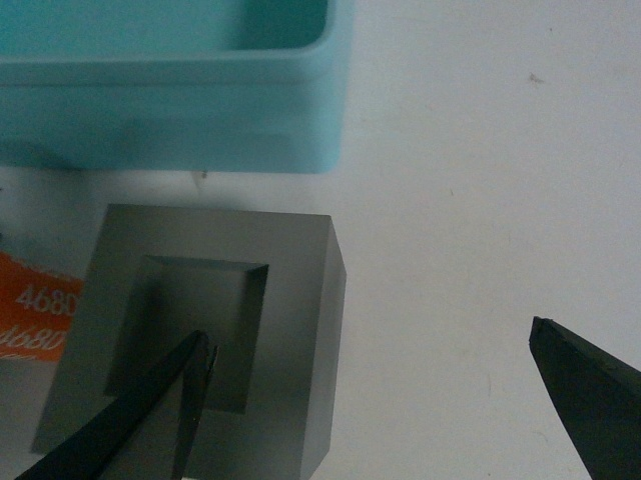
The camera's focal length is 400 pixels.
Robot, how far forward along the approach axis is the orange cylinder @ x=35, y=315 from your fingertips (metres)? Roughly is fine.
0.06 m
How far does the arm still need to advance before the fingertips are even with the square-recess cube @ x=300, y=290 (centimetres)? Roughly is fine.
4 cm
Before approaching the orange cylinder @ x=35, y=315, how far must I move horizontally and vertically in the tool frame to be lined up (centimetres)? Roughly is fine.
14 cm to the left, then 5 cm down
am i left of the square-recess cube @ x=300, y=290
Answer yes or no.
no
